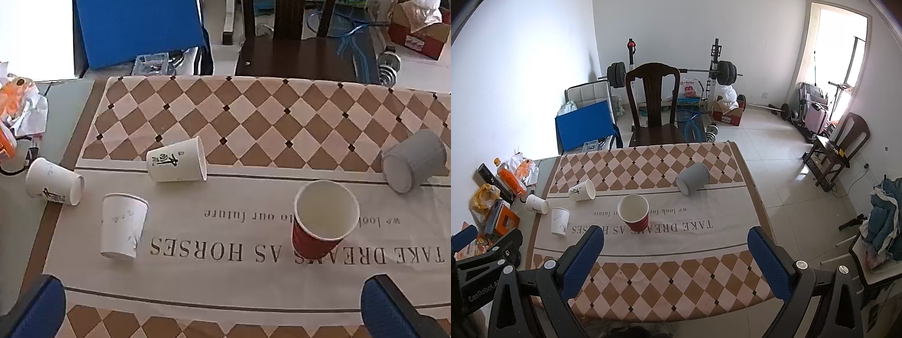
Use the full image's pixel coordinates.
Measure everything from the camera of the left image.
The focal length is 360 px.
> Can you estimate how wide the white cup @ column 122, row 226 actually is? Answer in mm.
~63 millimetres
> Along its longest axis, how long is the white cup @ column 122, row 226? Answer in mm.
~95 millimetres
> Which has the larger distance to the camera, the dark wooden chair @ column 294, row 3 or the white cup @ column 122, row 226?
The dark wooden chair
